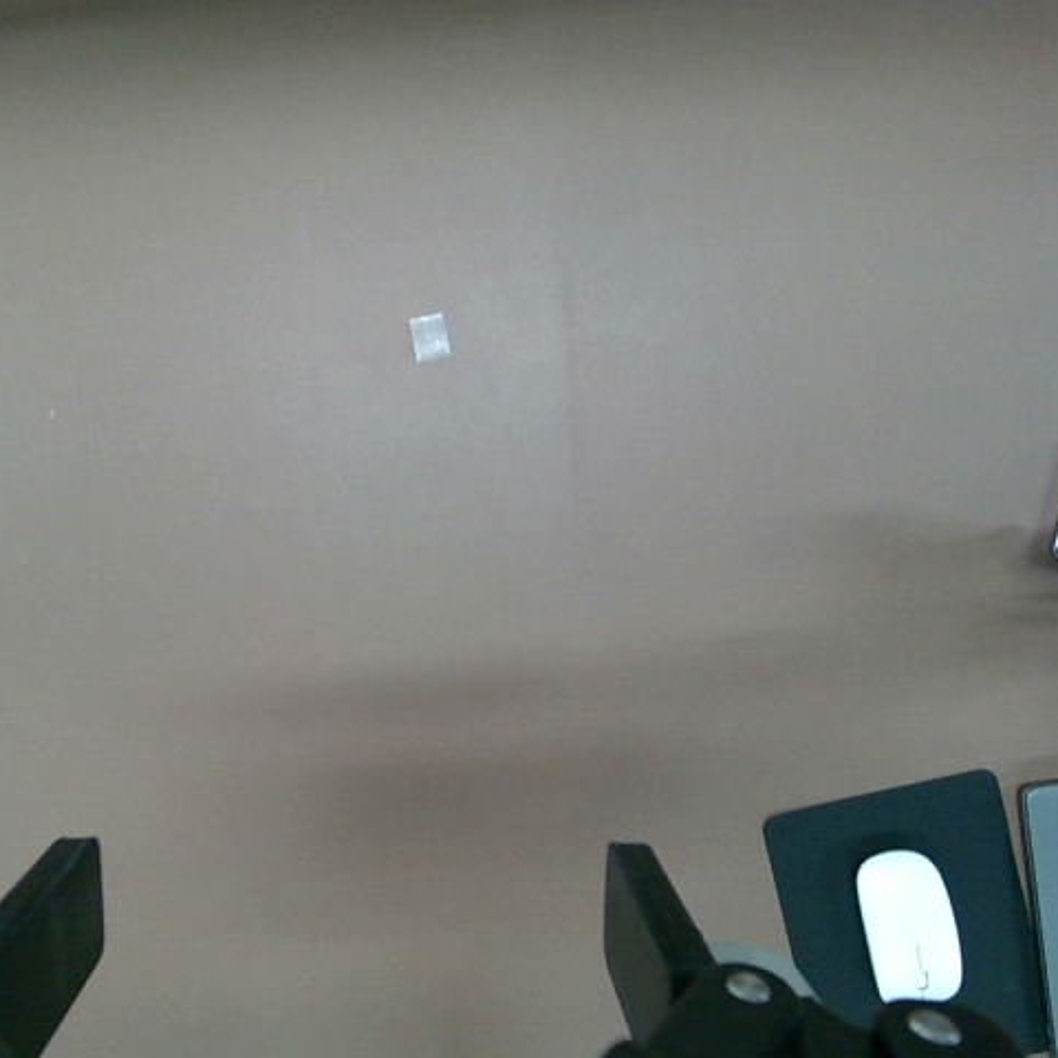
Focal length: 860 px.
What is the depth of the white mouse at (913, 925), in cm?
55.8
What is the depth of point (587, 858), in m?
0.609
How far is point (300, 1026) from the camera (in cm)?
63.6
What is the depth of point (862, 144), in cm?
56.0
